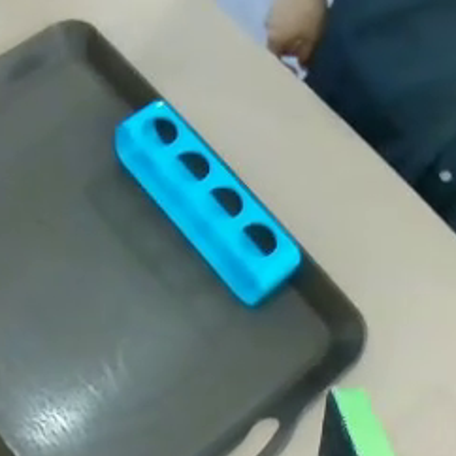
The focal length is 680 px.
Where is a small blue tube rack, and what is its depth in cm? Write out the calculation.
Location: (204, 198)
Edge pixels: (133, 116), (280, 285)
Apparent span = sqrt((280 - 133)^2 + (285 - 116)^2) = 224 px
Physical span: about 17.1 cm
Depth = focal length * physical span / apparent span = 680 * 17.1 / 224 = 51.9 cm
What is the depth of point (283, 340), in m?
0.52
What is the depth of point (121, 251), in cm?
54.5
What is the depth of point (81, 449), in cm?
48.6
